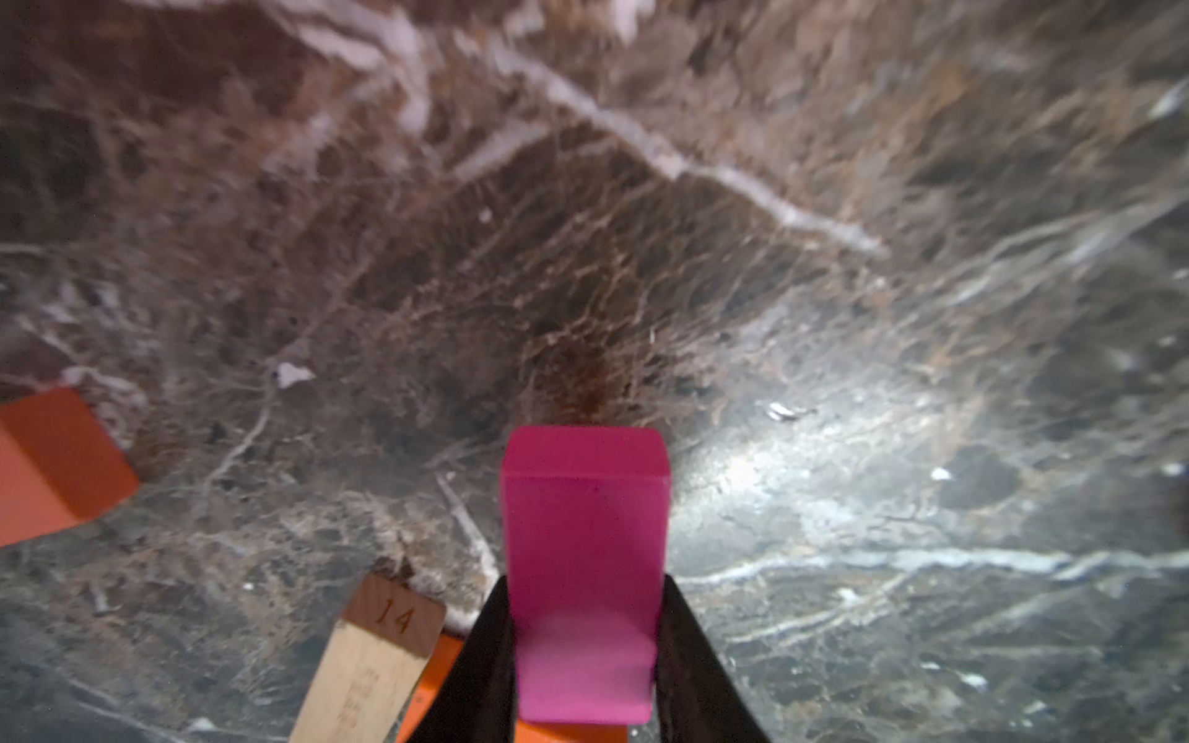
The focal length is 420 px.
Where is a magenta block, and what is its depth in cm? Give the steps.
Pixel: (584, 481)
Edges: (508, 574), (662, 576)
Size in the image = √((662 − 508)² + (576 − 574)²) = 154 px
True size ≈ 2.8 cm
Distance = focal length × true size ÷ size in the image = 420 × 2.8 ÷ 154 = 7.6 cm
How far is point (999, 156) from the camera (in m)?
0.074
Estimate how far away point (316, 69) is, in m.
0.077
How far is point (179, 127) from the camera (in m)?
0.083
